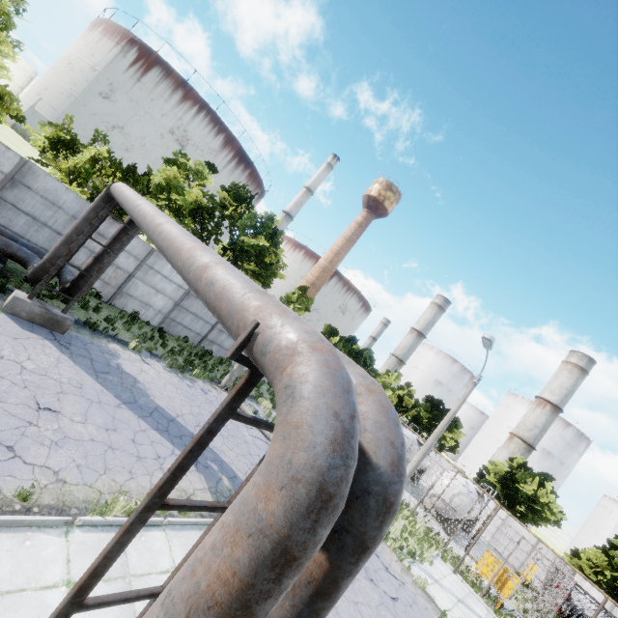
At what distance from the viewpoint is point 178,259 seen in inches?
166

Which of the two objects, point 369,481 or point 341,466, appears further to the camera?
point 369,481

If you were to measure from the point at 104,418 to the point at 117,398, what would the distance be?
126 centimetres

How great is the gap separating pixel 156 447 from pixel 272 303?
27.7 feet

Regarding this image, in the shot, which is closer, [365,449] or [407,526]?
[365,449]

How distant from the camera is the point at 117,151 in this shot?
63.8 m

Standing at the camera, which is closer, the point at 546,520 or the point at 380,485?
the point at 380,485

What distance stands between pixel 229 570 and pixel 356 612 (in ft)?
33.6

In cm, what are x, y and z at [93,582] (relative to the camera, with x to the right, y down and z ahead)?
(-187, 237, 267)

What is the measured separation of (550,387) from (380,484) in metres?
91.8

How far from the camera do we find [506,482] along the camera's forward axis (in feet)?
119

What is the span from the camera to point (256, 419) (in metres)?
3.06

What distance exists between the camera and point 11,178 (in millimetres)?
12070

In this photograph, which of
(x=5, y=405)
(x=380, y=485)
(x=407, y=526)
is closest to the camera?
(x=380, y=485)

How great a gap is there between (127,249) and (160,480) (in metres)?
15.7

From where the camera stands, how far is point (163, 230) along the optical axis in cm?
507

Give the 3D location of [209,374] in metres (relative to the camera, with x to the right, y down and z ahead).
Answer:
(-5.40, 3.52, 16.70)

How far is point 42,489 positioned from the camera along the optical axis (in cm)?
573

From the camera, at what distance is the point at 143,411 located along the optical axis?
32.9 ft

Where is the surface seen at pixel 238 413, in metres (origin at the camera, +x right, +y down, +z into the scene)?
(-0.66, 0.97, 2.86)

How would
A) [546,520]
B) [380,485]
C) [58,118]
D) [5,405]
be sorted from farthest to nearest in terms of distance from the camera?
[58,118]
[546,520]
[5,405]
[380,485]

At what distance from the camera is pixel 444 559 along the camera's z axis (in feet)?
57.9

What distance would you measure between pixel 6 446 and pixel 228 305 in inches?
254
